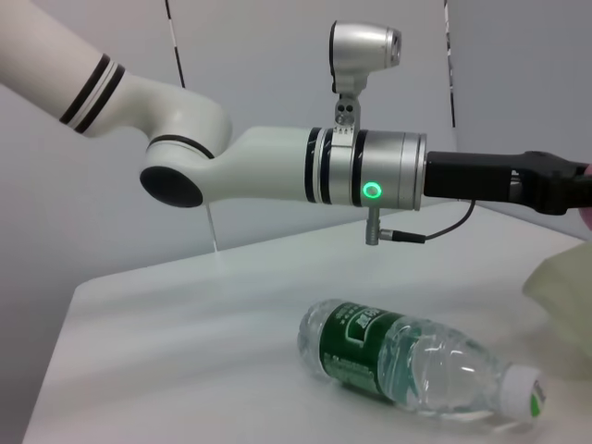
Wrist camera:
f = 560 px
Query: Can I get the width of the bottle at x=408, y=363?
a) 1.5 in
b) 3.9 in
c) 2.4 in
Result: c
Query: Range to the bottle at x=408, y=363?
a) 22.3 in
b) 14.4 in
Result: b
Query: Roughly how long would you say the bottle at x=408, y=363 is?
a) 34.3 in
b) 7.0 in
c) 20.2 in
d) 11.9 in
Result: b
